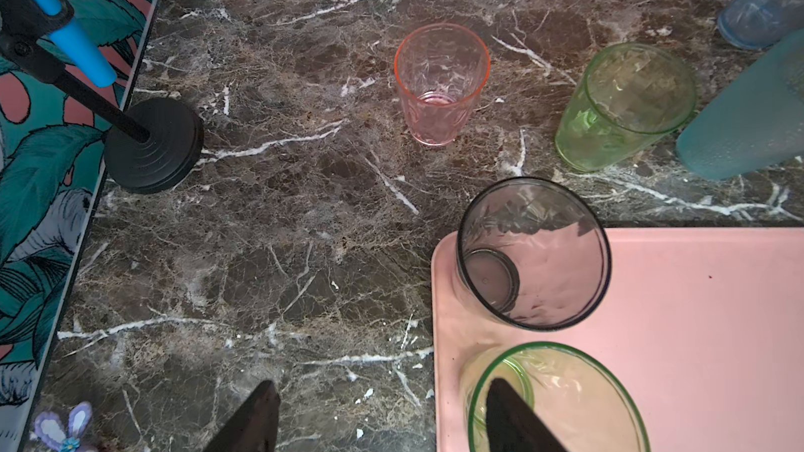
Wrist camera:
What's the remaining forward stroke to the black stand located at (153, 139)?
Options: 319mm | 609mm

319mm

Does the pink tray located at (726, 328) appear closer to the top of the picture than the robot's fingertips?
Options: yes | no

yes

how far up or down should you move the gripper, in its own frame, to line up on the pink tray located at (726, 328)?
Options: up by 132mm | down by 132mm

down by 132mm

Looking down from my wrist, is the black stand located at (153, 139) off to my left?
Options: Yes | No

Yes

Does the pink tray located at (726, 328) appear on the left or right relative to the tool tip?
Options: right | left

right

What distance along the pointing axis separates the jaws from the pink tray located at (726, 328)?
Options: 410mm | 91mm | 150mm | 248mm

150mm

